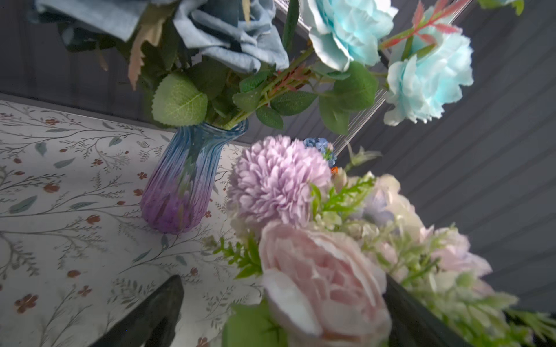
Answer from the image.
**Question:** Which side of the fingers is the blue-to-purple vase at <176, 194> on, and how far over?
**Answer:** Left 14.9 cm.

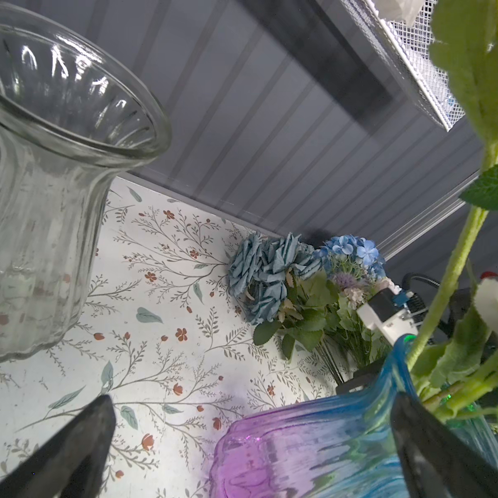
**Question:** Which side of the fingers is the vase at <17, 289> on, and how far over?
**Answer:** Left 15.0 cm.

